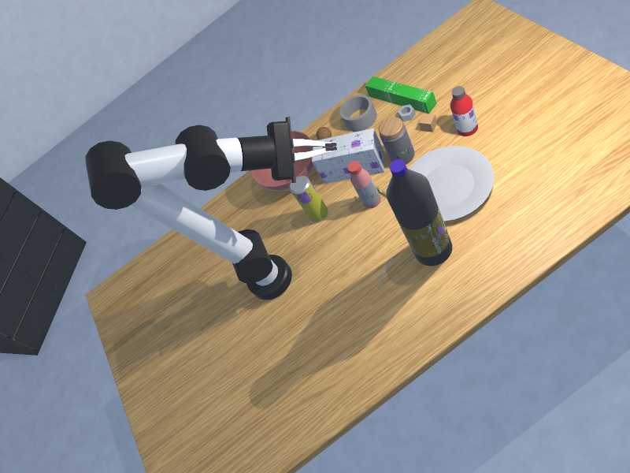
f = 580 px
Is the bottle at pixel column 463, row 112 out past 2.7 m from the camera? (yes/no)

no

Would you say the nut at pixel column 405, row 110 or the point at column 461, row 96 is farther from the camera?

My answer is the nut at pixel column 405, row 110.

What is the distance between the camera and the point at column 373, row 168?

1.48 m, roughly.

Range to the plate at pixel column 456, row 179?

Roughly 1.39 m from the viewpoint.

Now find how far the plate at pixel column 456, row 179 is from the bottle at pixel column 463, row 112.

About 0.16 m apart.

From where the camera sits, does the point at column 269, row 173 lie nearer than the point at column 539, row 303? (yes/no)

yes

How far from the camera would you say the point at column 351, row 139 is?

The camera is 1.46 m from the point at column 351, row 139.

